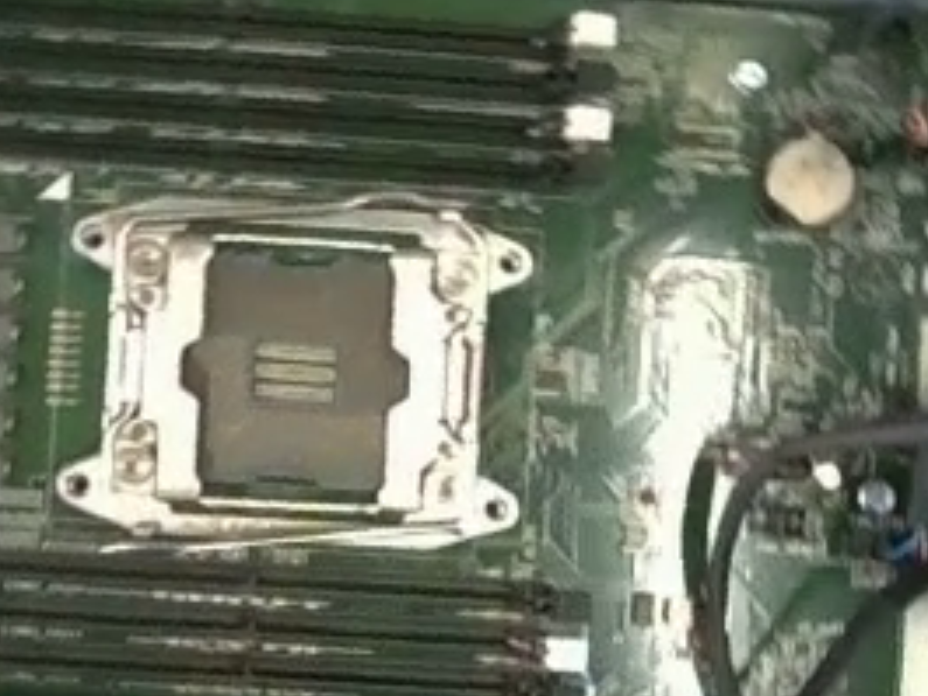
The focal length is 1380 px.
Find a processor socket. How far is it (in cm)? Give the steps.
Location: (292, 375)
Endpoints: (106, 365), (481, 377)
Size in pixels = sqrt((481 - 106)^2 + (377 - 365)^2) = 375 px
Physical size: about 8.5 cm
Distance = focal length * physical size / size in pixels = 1380 * 8.5 / 375 = 31.3 cm
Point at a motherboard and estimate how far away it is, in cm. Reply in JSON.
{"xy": [131, 407], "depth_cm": 31.1}
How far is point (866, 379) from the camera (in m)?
0.319
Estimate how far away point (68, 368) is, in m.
0.315
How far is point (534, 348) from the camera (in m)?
0.317
